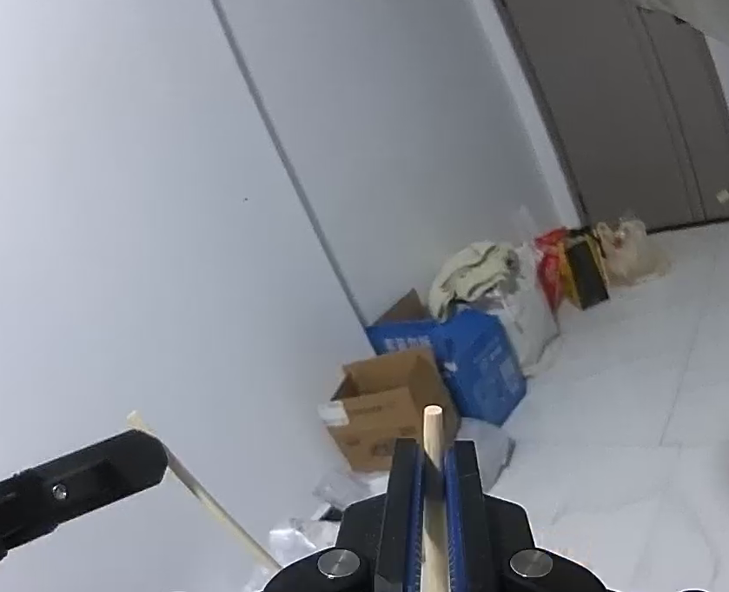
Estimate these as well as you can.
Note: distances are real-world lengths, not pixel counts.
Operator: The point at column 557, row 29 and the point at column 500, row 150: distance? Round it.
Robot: 0.6 m
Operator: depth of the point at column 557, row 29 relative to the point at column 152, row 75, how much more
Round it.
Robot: 0.9 m
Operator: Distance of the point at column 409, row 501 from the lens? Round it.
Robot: 0.1 m
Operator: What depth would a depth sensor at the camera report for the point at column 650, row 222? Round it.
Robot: 2.2 m
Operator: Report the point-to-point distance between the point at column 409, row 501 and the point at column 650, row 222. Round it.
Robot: 2.5 m
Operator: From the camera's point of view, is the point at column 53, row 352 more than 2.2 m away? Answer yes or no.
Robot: no
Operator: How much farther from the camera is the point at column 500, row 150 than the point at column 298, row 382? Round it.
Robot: 0.8 m
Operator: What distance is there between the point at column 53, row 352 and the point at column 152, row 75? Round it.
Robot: 0.7 m
